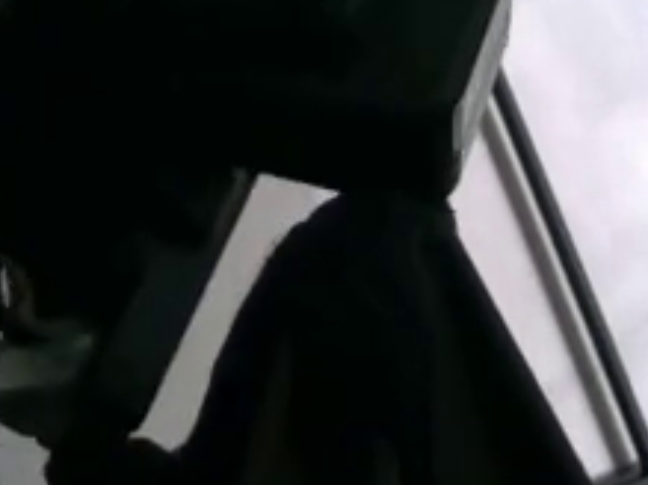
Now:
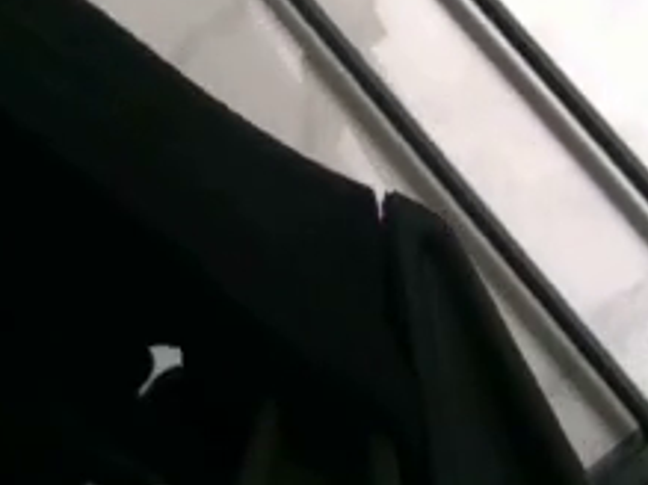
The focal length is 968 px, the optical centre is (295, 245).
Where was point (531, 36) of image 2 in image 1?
[529, 135]
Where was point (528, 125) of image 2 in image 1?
[500, 212]
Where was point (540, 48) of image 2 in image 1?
[533, 148]
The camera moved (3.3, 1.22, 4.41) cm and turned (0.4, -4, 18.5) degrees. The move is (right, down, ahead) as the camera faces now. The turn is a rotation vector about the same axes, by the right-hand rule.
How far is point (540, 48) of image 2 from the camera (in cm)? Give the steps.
In image 1: (533, 148)
Lens distortion: small
Without the rotation = (533, 148) rotated by (-0.4, 4, -18.5) degrees = (561, 70)
Shift in y = 70 − 48 = 22 px
Pixels from centre = 70 − 245 = -175 px
Depth = (focal length × move down − pixels from centre × move ahead) ÷ shift = (968 × 1.22 − (-175) × 4.41) ÷ 22 = (1180.96 − (-771.75)) ÷ 22 = 1952.71 ÷ 22 = 88.8 cm
